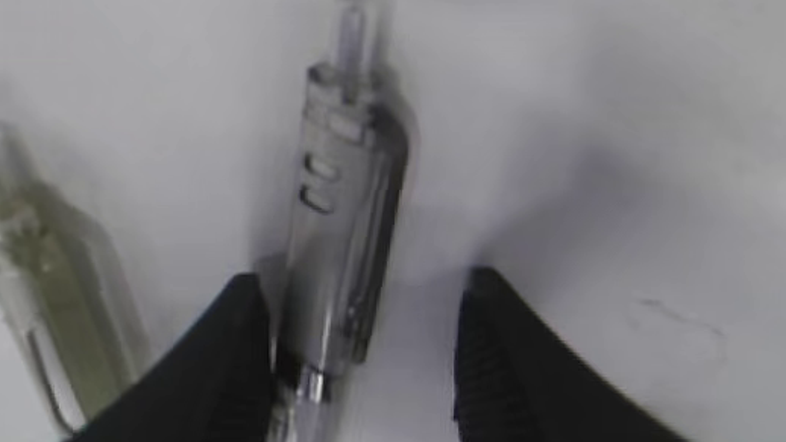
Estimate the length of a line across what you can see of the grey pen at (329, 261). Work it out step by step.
True size ≈ 1.5 cm
Endpoints: (287, 255), (385, 270)
Size in pixels = √((385 − 287)² + (270 − 255)²) = 99 px
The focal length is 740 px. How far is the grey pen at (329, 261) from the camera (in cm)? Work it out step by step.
Distance = focal length × true size / size in pixels = 740 × 1.5 / 99 = 11.2 cm
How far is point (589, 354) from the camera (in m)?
0.119
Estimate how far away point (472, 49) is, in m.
0.104
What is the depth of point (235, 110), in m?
0.111
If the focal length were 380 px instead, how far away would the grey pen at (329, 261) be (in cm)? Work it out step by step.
Distance = focal length × true size / size in pixels = 380 × 1.5 / 99 = 5.8 cm
